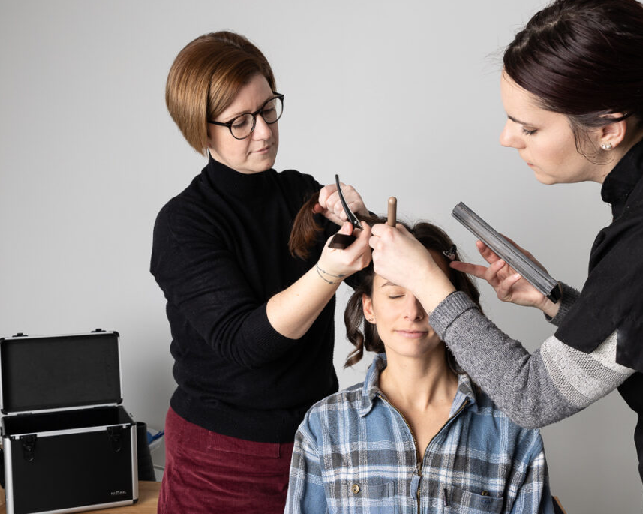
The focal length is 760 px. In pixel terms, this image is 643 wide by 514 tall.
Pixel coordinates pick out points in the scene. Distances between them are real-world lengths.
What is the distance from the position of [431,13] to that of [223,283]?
176cm

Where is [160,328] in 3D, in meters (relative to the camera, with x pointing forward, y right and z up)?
(3.34, -0.71, -0.31)

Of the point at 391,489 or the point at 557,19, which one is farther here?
the point at 391,489

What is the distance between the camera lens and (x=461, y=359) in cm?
116

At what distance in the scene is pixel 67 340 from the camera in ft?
9.09

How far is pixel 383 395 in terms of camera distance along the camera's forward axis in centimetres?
161

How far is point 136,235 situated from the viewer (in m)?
3.35

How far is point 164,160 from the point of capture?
328cm

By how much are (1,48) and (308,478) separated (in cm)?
274

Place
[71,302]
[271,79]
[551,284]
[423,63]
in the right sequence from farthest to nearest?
[71,302]
[423,63]
[271,79]
[551,284]

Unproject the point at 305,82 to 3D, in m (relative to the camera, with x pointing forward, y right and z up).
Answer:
(3.07, -0.06, 0.70)

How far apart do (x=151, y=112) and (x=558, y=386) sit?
8.44 feet

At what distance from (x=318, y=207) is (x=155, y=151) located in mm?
1829

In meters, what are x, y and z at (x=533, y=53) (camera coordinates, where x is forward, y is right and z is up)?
(1.11, 0.31, 0.29)

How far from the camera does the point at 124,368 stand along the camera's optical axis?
11.2 ft

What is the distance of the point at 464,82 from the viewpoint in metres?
2.88

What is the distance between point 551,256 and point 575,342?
189 centimetres

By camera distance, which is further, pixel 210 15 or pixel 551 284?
pixel 210 15

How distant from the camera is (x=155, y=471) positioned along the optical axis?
3.45 metres

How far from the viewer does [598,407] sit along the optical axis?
291 centimetres

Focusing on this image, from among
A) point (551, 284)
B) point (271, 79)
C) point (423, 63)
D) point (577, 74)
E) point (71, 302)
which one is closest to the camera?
point (577, 74)

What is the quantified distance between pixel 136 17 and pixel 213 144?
1.90 metres

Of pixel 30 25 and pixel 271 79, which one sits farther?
pixel 30 25
